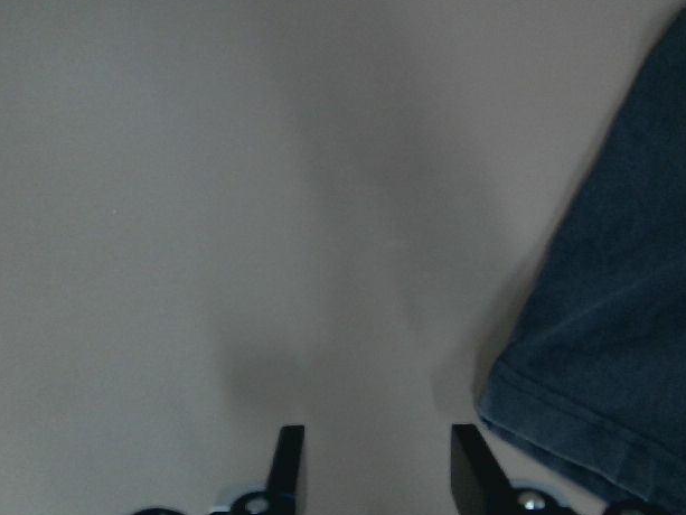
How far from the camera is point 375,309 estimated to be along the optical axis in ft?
0.732

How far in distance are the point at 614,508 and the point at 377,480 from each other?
0.132 meters

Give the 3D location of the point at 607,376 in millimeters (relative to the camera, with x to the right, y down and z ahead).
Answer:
(116, 52, 229)

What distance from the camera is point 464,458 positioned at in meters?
0.138

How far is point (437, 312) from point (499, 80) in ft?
0.358

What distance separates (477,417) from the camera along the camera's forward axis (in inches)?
9.07

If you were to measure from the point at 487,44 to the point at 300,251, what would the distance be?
128 mm

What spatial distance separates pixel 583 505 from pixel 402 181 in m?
0.169

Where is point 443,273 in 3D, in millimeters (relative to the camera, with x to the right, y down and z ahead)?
(44, 7, 227)

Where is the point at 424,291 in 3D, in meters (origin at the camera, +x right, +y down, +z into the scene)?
(0.035, 0.015, 0.226)

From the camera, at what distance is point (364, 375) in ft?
0.731

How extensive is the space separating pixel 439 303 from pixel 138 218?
13.3 cm

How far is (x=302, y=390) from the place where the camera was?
0.723ft

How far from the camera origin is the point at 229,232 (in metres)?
0.219

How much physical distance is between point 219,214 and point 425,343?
10.4 cm

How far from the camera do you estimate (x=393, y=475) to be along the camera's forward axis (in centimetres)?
22.3

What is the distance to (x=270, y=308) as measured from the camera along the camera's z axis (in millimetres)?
220

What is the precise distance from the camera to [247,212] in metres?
0.220
